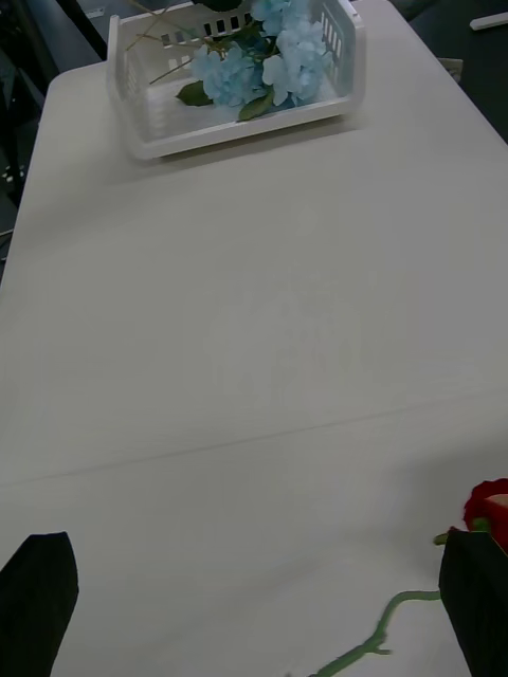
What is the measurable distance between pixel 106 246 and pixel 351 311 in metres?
0.349

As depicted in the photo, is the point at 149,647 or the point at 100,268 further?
the point at 100,268

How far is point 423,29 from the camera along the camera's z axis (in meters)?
2.266

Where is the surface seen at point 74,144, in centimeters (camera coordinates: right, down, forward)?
(-31.2, -35.1, 74.0)

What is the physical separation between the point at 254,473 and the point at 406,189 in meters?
0.419

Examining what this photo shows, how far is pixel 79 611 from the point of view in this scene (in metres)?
0.346

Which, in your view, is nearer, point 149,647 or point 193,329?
point 149,647

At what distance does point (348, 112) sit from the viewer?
0.664 metres

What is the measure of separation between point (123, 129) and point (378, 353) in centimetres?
48.8

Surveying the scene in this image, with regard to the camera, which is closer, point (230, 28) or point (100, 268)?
point (100, 268)

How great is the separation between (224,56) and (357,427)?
1.989ft

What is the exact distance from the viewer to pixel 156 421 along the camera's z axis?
429 millimetres

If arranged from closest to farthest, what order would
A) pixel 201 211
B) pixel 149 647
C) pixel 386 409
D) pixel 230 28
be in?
pixel 149 647 → pixel 386 409 → pixel 201 211 → pixel 230 28

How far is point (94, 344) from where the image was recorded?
49.4 cm

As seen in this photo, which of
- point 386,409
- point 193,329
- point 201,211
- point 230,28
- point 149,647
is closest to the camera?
point 149,647

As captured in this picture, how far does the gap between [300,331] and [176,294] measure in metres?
0.163

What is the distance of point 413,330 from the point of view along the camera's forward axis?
0.440 m

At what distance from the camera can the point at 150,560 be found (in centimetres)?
36.0

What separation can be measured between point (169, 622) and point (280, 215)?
18.56 inches

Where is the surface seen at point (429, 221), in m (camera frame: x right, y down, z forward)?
(0.226, -0.148, 0.518)

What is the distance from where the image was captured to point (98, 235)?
1.960 feet

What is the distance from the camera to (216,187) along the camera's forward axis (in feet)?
2.016

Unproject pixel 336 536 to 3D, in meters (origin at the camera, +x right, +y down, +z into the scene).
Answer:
(0.073, 0.166, 0.348)
